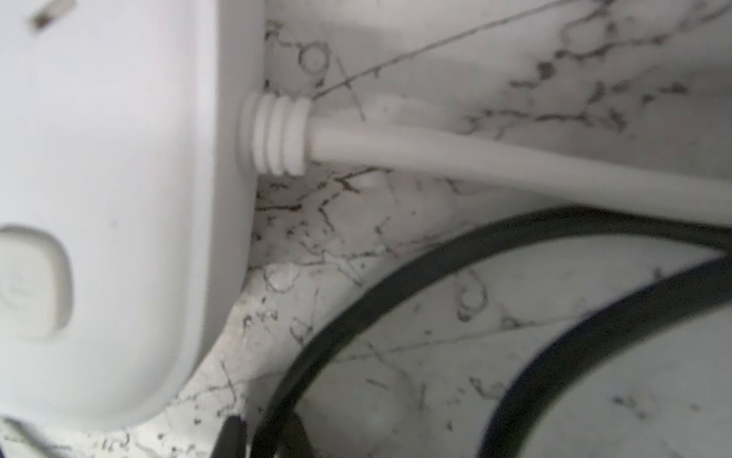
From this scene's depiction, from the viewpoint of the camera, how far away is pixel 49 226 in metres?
0.054

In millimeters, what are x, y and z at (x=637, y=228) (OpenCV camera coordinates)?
(42, -1, 83)

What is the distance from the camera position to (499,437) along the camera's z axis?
3.63 inches

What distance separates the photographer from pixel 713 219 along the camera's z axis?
0.251 ft

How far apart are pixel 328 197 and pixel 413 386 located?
4.0 cm

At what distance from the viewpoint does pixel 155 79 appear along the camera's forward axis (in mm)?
50

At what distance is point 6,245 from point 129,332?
2.3 cm

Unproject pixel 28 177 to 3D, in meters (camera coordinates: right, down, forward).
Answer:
(-0.049, -0.007, 0.052)

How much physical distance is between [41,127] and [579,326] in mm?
94

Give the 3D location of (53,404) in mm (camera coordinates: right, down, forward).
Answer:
(-51, 27, 62)

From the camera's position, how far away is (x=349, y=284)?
0.087 meters

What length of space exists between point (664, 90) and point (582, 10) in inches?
0.69

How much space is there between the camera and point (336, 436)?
9.7cm

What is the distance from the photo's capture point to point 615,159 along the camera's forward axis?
8.2cm

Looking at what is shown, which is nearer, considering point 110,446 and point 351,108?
point 351,108

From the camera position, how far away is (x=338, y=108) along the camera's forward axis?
0.257ft

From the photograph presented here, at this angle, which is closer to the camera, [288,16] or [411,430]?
[288,16]

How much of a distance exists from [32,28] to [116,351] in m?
0.045

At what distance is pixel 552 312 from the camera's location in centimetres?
8.9

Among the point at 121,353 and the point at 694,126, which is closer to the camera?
the point at 121,353
